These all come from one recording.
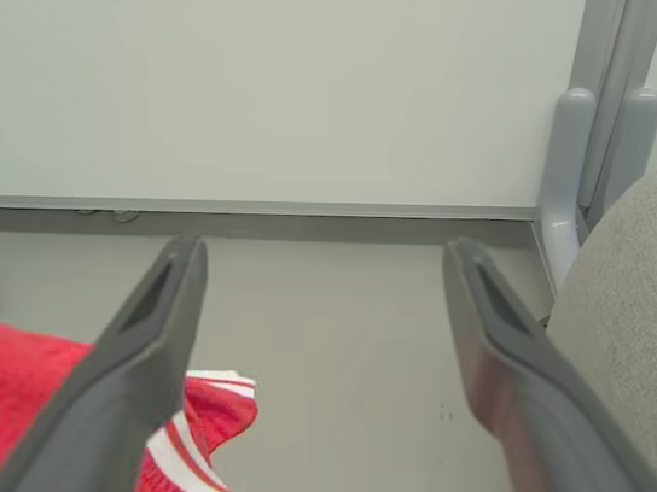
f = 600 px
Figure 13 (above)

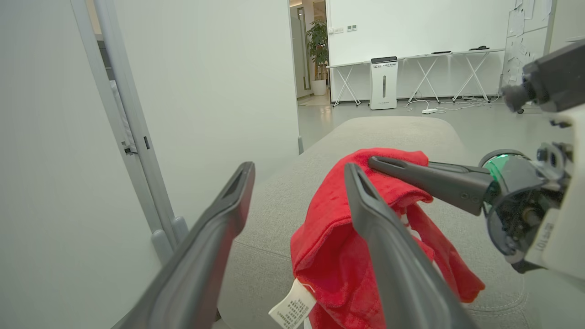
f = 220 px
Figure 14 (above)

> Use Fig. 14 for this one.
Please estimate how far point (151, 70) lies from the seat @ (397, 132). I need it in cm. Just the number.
83
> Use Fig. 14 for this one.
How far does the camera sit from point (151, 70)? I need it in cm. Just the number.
59
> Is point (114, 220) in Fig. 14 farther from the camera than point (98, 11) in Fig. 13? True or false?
False
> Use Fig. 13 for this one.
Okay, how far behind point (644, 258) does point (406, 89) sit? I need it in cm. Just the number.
32
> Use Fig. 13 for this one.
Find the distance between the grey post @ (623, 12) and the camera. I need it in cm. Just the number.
58
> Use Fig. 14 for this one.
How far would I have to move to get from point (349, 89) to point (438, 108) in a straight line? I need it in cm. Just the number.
152
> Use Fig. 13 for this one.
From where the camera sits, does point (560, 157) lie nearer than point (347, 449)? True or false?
False
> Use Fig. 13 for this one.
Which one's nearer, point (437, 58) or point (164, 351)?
point (164, 351)
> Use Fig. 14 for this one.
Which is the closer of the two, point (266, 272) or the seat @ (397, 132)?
point (266, 272)
